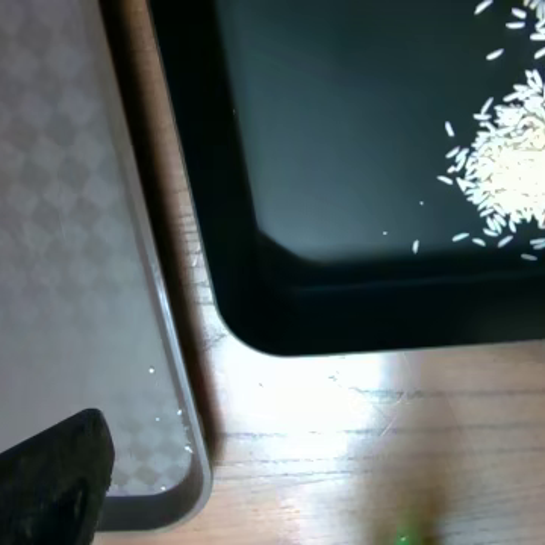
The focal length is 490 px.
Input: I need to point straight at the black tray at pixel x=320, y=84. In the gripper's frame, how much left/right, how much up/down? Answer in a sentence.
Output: Move 1 cm left and 6 cm up.
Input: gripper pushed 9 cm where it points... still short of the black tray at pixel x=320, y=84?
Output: yep
